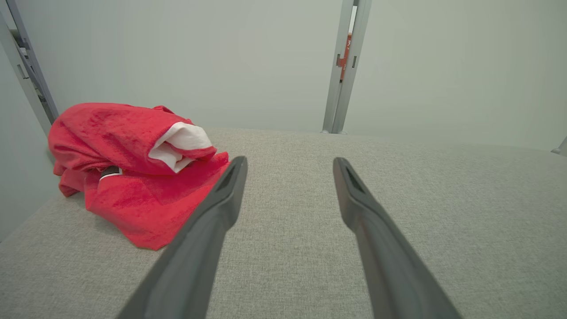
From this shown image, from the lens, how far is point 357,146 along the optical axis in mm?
410

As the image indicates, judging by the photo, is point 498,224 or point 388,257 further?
point 498,224

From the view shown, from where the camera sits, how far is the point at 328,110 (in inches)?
29.30

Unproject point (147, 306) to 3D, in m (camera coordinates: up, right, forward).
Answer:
(-0.036, -0.032, 0.049)

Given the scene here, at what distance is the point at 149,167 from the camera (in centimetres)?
22.5

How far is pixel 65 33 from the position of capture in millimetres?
614

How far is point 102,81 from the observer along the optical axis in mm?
688

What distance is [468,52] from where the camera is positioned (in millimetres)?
643

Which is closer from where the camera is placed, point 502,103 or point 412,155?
point 412,155

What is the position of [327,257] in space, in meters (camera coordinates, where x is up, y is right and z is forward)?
(-0.105, 0.045, 0.215)

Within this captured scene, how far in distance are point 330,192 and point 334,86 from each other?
50.3 centimetres

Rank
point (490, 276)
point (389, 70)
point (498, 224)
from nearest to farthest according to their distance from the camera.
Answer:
point (490, 276) → point (498, 224) → point (389, 70)

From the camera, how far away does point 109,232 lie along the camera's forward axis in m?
0.226

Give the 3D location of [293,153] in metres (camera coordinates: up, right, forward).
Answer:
(0.000, 0.019, 0.374)

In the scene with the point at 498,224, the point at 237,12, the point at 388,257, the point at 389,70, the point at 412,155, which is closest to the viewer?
the point at 388,257

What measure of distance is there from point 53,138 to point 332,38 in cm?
65.7

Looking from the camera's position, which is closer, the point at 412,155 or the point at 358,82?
the point at 412,155

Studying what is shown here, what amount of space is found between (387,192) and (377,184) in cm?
1.7

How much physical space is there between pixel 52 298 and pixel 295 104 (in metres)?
0.677

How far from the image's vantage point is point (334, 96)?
72.0cm

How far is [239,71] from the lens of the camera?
0.678m

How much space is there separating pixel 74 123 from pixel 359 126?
0.746 metres

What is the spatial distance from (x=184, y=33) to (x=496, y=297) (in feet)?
2.686
